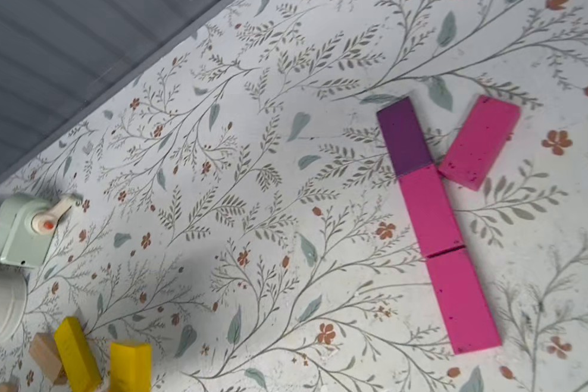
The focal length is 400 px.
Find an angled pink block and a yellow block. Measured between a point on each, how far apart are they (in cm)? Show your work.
Angled pink block: at (421, 184), depth ≈ 30.0 cm
Yellow block: at (131, 356), depth ≈ 24.7 cm
Difference in the image plane ≈ 22.2 cm
Depth difference = 30.0 - 24.7 = 5.3 cm
Straight-line distance = √(difference in the image plane² + depth difference²) = √(22.2² + 5.3²) = 22.8 cm
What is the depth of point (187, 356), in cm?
39.0
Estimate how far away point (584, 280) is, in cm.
24.6
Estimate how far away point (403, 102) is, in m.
0.328
